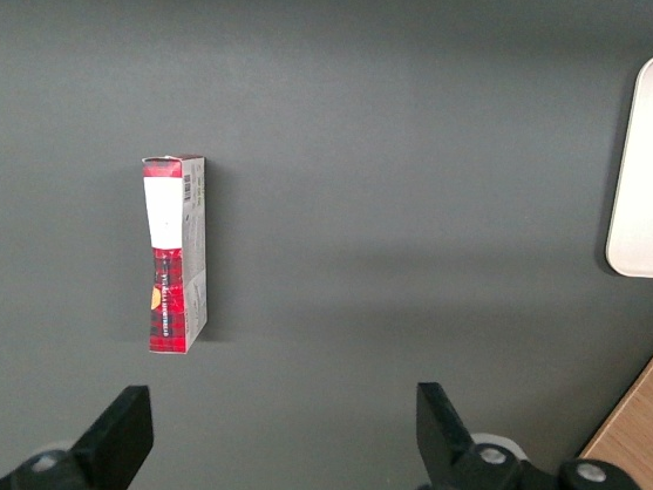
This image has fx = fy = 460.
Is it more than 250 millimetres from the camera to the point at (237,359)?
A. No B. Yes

B

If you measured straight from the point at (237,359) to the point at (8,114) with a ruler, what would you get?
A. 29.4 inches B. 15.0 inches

B

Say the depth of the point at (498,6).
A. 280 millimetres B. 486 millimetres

B

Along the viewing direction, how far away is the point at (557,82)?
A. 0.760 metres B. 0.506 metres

B

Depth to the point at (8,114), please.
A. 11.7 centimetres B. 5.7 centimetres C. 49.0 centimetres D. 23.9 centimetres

C

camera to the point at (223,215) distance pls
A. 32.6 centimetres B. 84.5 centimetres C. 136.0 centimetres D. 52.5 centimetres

D

